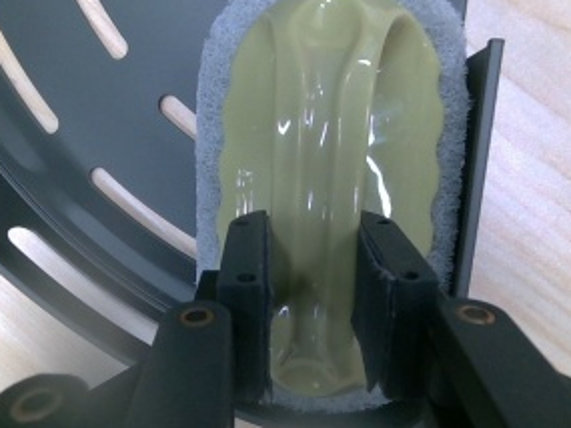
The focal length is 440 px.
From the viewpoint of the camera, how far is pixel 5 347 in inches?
7.49

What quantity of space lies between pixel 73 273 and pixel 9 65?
8.6 centimetres

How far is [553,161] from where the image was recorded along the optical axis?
15.3 centimetres

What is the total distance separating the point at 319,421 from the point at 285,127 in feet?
0.302

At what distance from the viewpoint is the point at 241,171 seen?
112 millimetres

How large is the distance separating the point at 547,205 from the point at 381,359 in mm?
110

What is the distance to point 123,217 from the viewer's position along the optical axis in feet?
0.561

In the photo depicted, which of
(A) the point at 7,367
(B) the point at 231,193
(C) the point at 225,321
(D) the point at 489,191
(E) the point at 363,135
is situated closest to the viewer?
(C) the point at 225,321

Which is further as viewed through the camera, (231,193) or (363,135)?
(231,193)

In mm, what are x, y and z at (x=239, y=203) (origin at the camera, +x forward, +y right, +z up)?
(115, -12, 3)

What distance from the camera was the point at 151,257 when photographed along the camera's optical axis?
0.173 metres

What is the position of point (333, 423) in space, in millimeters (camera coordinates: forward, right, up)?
(133, 15, -64)

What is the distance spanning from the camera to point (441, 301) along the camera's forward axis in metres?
0.075

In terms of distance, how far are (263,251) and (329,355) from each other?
32 mm

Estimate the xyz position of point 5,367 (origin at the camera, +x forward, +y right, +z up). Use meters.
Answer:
(0.192, -0.129, -0.070)

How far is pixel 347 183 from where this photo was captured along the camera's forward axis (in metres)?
0.094

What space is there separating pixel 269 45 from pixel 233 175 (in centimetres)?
3.4

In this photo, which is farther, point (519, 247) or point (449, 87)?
point (519, 247)

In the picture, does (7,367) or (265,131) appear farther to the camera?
(7,367)

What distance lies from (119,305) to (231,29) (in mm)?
120

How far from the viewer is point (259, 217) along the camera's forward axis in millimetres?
99

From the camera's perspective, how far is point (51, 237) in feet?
0.551

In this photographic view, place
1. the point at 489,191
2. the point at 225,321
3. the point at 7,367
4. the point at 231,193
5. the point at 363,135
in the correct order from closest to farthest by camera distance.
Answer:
1. the point at 225,321
2. the point at 363,135
3. the point at 231,193
4. the point at 489,191
5. the point at 7,367
